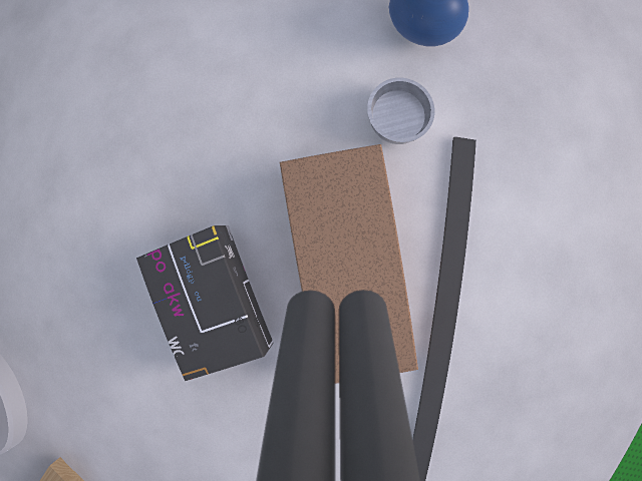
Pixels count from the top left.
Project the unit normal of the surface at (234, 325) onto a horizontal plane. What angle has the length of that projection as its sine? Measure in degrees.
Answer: 0
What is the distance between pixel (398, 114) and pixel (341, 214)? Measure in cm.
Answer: 7
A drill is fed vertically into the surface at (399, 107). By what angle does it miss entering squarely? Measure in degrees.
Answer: 0
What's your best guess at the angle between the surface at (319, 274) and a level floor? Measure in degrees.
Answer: 0
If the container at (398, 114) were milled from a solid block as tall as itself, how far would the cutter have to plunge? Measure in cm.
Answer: 1
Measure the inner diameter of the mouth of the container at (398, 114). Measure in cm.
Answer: 3
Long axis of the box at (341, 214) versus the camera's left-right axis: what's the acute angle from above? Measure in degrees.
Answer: 80
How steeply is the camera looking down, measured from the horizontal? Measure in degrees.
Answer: 86
